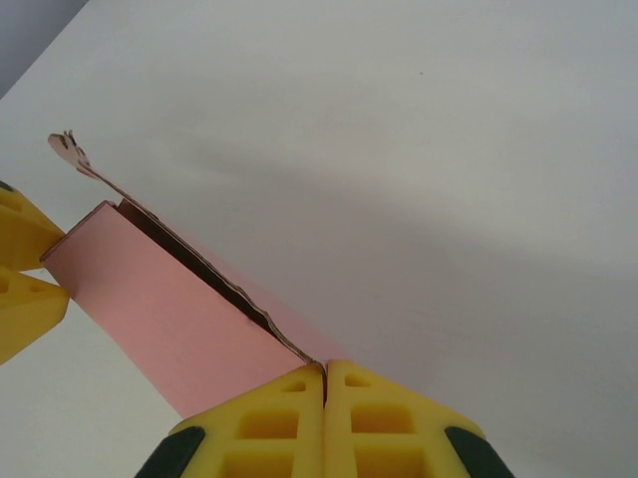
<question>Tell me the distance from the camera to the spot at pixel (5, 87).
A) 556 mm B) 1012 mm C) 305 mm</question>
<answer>A)</answer>
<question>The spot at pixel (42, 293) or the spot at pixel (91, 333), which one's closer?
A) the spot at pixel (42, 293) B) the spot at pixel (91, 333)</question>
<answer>A)</answer>
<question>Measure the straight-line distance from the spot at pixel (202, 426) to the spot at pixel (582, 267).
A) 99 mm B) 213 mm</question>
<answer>B)</answer>
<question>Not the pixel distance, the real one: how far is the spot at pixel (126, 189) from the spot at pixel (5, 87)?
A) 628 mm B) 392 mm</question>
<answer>B)</answer>
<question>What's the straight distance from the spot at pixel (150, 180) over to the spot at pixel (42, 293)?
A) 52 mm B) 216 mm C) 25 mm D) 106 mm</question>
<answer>B)</answer>
